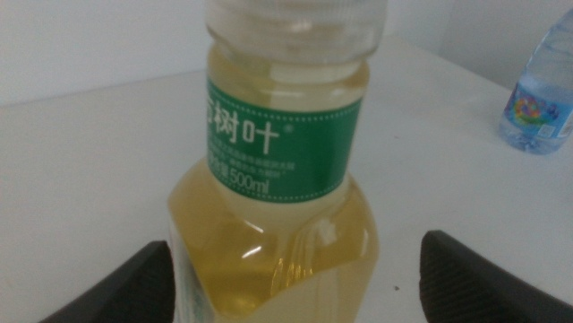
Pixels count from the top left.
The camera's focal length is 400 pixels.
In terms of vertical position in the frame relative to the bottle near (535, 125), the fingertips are further down.
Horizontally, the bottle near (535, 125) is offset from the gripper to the right.
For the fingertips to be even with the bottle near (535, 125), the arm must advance 28 cm.
